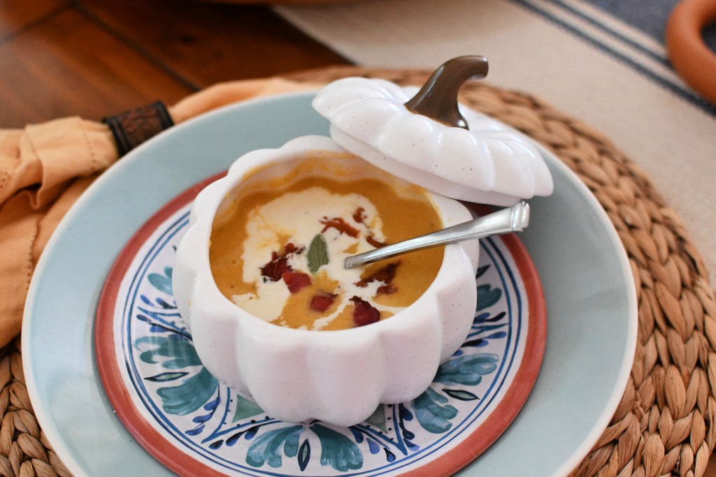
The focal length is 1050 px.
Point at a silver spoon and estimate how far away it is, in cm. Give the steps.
Pixel: (450, 235)
Edge pixels: (343, 265), (529, 213)
Span in pixels = sqrt((529 - 343)^2 + (265 - 213)^2) = 193 px
True span ≈ 8.4 cm
Depth = focal length * true span / span in pixels = 1050 * 8.4 / 193 = 45.7 cm
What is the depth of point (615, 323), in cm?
47.7
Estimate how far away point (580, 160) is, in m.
0.58
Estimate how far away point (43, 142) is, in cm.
55.2
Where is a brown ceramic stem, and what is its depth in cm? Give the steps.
Pixel: (447, 90)
Edge pixels: (424, 115), (477, 56)
Span in pixels = sqrt((477 - 424)^2 + (115 - 56)^2) = 79 px
True span ≈ 3.7 cm
Depth = focal length * true span / span in pixels = 1050 * 3.7 / 79 = 49.2 cm
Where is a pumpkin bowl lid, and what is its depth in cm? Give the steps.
Pixel: (435, 135)
Edge pixels: (319, 92), (550, 182)
Span in pixels = sqrt((550 - 319)^2 + (182 - 92)^2) = 248 px
True span ≈ 11.3 cm
Depth = focal length * true span / span in pixels = 1050 * 11.3 / 248 = 47.8 cm
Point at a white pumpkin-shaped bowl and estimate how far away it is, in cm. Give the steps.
Pixel: (321, 355)
Edge pixels: (173, 279), (452, 353)
Span in pixels = sqrt((452 - 173)^2 + (353 - 279)^2) = 289 px
True span ≈ 12.3 cm
Depth = focal length * true span / span in pixels = 1050 * 12.3 / 289 = 44.7 cm
